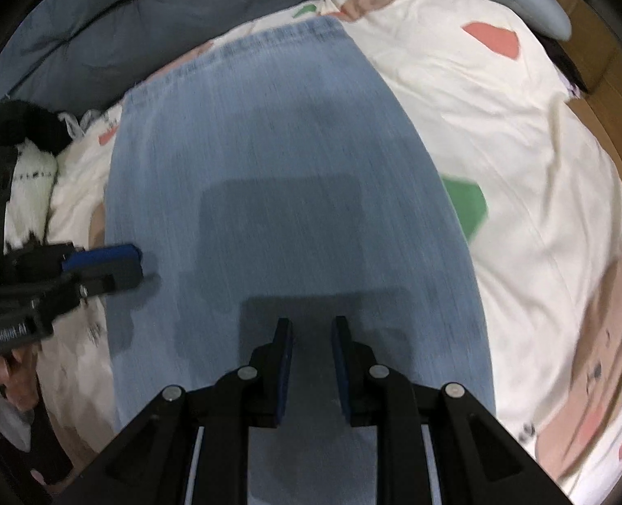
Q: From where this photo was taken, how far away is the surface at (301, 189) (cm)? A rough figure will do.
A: 13 centimeters.
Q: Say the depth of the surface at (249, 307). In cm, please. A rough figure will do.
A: 12 centimeters.
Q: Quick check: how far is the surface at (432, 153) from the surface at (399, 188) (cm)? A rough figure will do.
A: 6 centimeters.
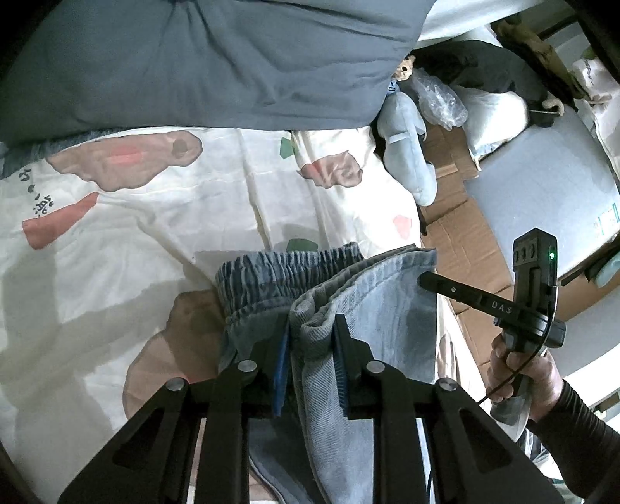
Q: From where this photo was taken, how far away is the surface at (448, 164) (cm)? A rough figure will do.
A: 53 centimeters.
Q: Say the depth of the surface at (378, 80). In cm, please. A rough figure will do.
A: 34 centimeters.
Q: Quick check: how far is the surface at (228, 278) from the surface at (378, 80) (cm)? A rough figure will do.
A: 42 centimeters.
